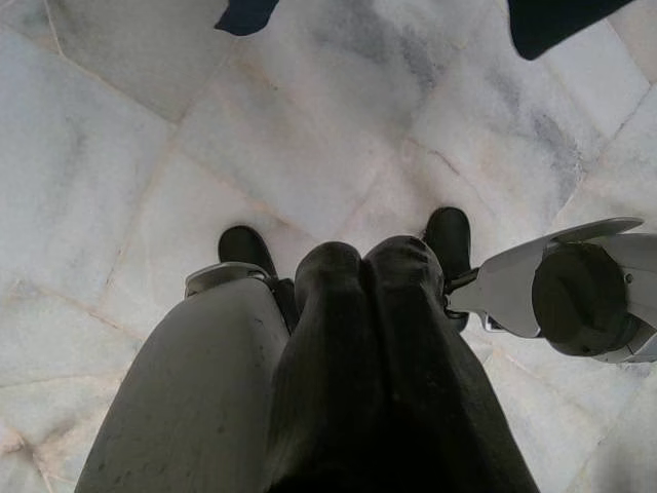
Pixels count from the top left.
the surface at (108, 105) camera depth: 55.3 cm
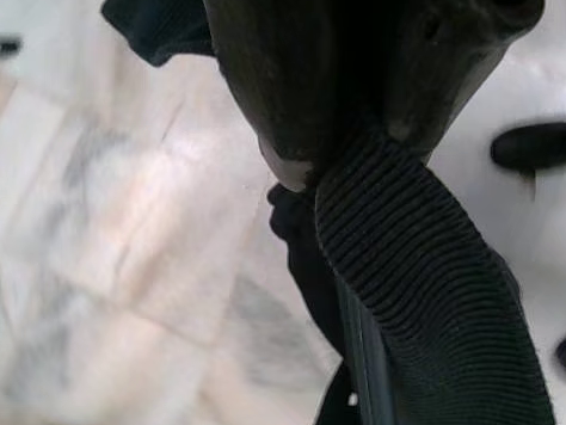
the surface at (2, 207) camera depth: 91.0 cm
